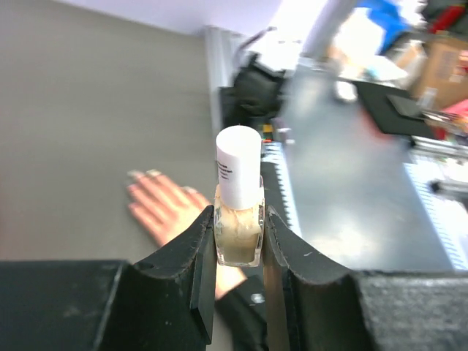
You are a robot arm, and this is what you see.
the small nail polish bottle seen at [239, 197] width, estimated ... 0.02 m
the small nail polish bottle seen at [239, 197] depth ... 0.11 m
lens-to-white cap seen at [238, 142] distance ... 0.10 m
